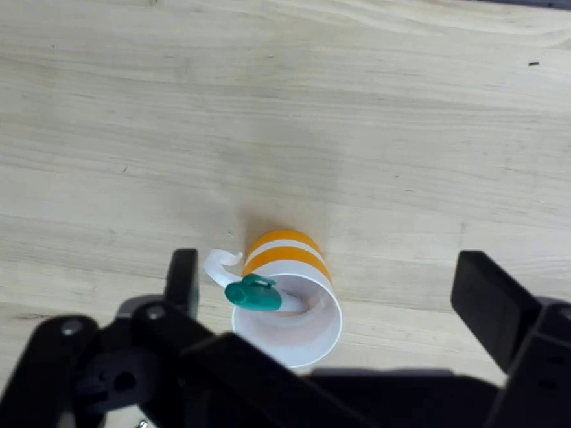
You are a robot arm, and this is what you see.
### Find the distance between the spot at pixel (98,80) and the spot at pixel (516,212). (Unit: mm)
330 mm.

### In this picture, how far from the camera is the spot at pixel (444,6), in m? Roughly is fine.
0.33 m.

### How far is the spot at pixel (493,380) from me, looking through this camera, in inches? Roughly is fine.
17 in.

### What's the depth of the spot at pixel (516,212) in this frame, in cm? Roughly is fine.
38 cm.

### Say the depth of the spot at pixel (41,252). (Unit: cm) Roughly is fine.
39 cm.

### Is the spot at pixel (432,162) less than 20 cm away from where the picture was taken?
No.

